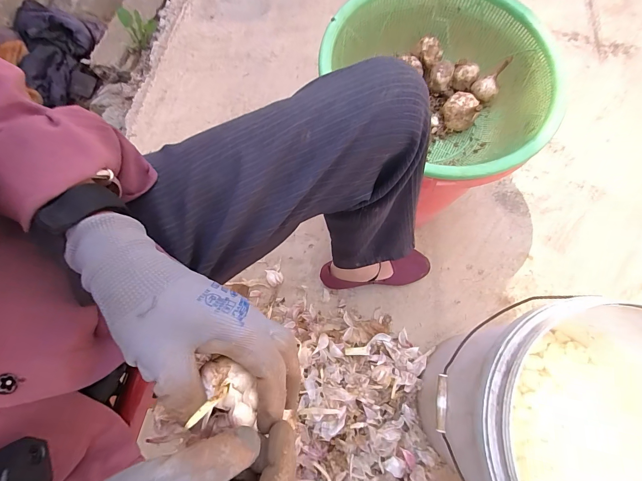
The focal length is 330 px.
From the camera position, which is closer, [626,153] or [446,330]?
[446,330]

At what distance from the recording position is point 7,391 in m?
0.205

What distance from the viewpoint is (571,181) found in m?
0.841

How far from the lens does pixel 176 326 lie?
19.6cm

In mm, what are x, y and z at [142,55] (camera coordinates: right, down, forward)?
(-548, -567, 1002)

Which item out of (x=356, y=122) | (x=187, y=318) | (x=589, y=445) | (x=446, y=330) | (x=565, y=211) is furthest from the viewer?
(x=565, y=211)

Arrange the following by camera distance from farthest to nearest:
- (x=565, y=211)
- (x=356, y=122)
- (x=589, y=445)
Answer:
1. (x=565, y=211)
2. (x=589, y=445)
3. (x=356, y=122)

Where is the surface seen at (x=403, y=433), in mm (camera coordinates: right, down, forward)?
(154, 360, 608)

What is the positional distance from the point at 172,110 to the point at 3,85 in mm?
716

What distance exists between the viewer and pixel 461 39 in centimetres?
59.0

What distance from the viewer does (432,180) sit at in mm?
453

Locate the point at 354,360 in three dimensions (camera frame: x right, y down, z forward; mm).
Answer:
(65, 234, 635)

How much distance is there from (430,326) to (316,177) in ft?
1.755

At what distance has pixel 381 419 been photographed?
60.6 centimetres

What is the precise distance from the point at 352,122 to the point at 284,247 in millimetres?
504

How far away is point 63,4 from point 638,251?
6.795 ft

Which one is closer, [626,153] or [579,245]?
[579,245]

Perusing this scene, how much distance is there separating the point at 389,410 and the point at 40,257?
23.30 inches

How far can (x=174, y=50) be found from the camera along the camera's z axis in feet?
2.994

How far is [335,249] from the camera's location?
1.834 feet

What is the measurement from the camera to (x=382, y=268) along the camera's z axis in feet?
2.194

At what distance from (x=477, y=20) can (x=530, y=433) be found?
679 millimetres
